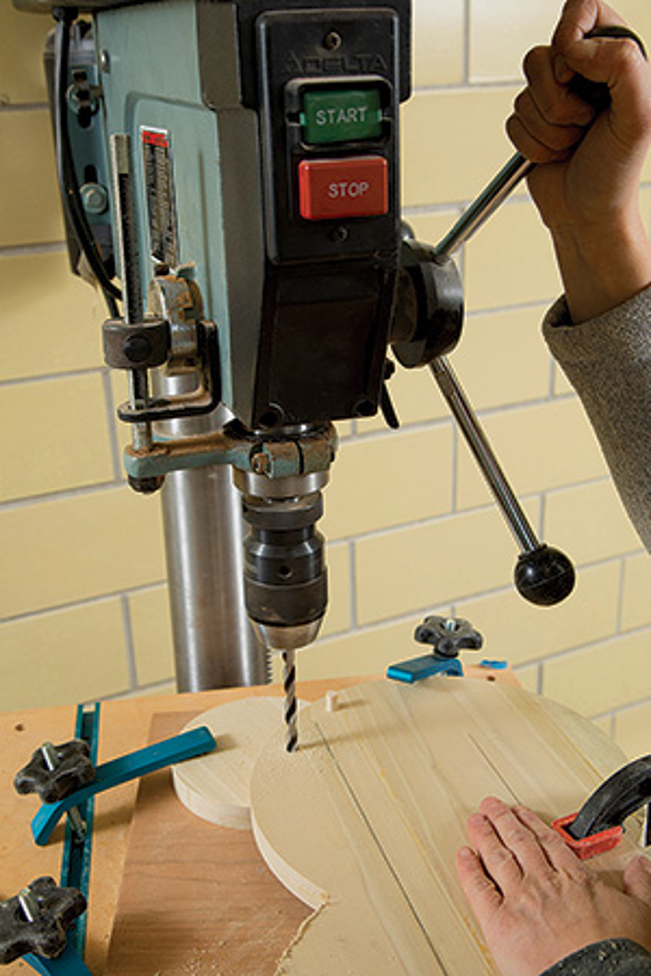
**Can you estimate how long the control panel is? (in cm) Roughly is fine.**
12 cm.

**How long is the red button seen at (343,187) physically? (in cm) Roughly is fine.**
4 cm.

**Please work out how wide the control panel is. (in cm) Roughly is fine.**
7 cm.

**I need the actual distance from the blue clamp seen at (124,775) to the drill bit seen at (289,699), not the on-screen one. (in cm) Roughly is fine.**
13 cm.

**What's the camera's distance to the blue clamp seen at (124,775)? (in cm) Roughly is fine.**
108 cm.

